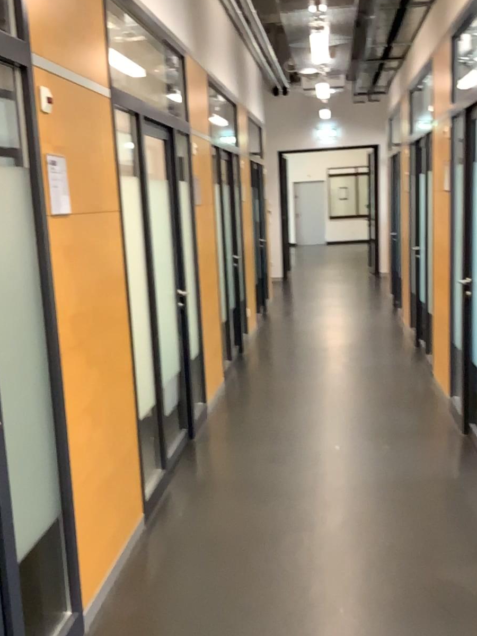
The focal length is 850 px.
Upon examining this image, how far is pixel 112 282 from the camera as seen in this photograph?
11.5 ft

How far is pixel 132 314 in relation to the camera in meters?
4.31

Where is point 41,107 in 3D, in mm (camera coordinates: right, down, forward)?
(-729, -774, 3187)

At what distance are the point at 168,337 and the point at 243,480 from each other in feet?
3.07

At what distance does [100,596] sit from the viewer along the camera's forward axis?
3368mm

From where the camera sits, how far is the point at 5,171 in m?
2.86

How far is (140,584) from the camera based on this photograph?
11.8ft

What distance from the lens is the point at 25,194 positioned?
2.92m

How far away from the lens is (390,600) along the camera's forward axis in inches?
131

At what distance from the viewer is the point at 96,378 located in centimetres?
337

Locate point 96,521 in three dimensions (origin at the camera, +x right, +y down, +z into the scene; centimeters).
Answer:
(-56, 80, 331)

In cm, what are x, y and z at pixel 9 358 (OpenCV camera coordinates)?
(-72, 13, 269)

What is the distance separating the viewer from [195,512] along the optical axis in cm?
443
